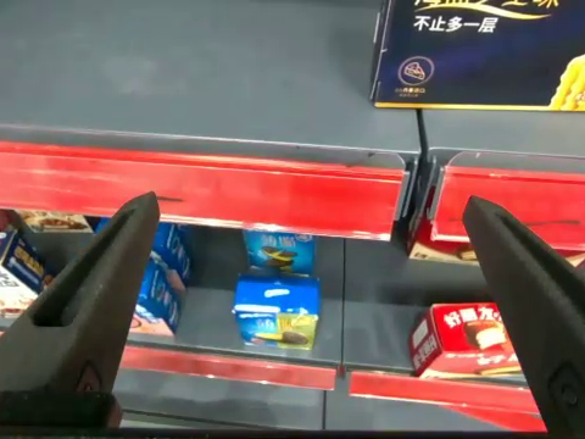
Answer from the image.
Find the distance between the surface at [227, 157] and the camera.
Roughly 205 millimetres from the viewpoint.

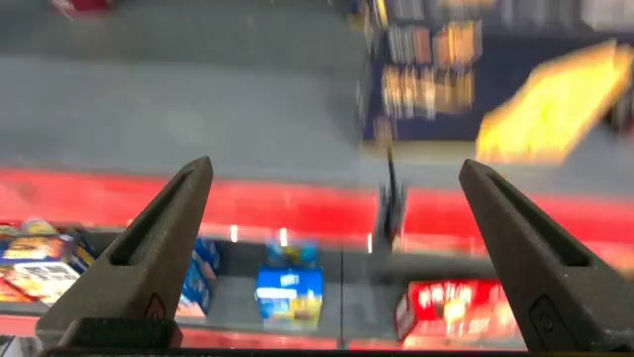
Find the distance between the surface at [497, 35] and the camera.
Roughly 178 millimetres from the viewpoint.

